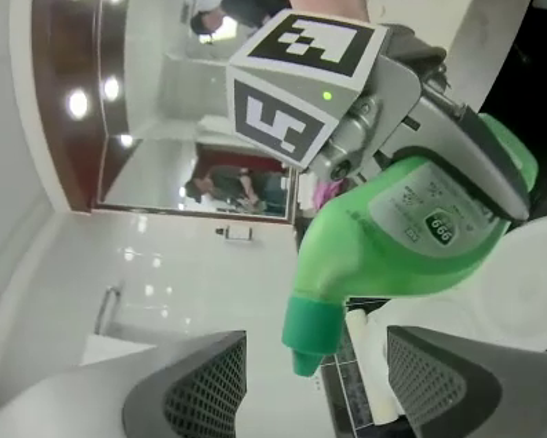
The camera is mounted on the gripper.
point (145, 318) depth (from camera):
66.0 cm.
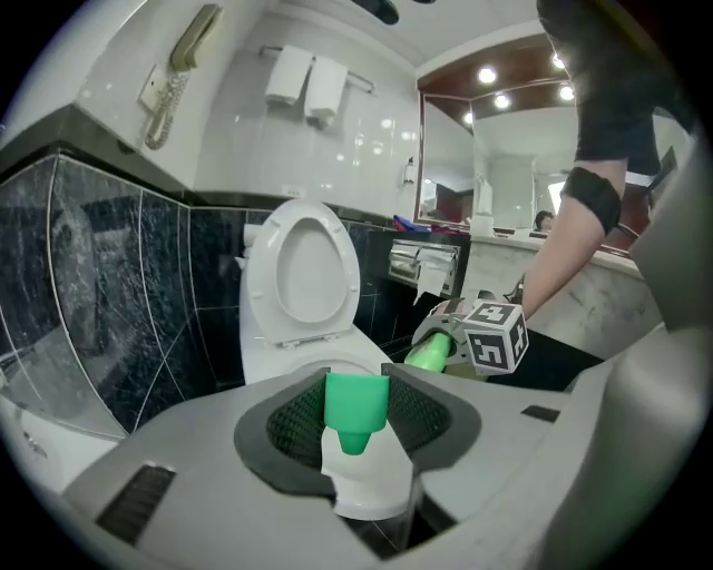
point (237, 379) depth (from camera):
70.1 cm.
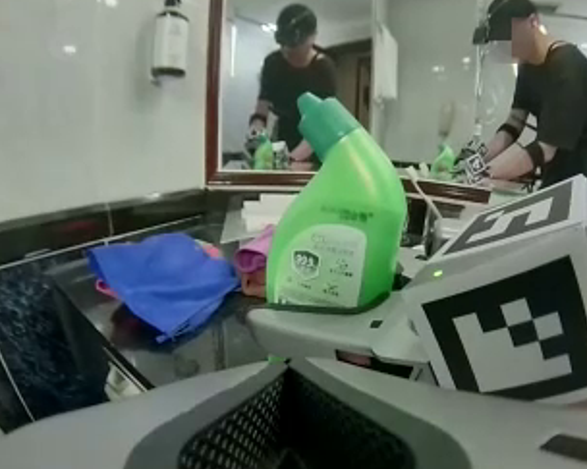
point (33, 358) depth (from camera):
38.3 cm.
